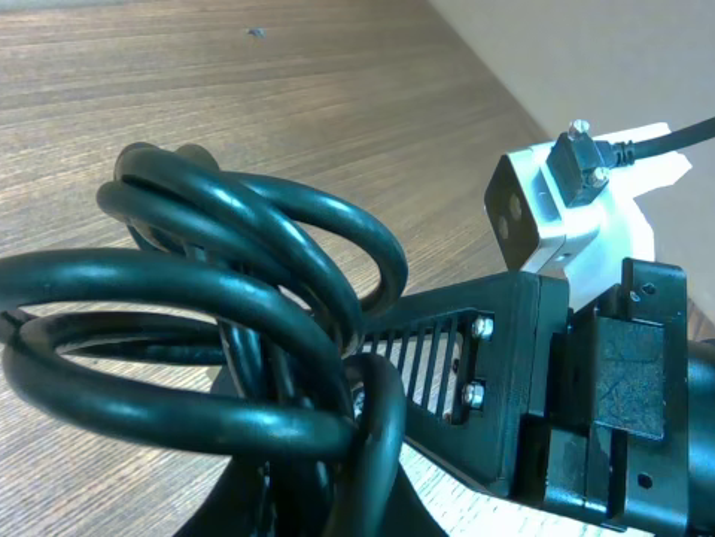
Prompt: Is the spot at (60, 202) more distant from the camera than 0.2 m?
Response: Yes.

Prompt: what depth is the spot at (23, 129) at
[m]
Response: Around 0.341 m.

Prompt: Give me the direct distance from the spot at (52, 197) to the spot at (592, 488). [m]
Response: Around 0.361 m.

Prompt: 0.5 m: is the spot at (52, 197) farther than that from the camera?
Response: No.

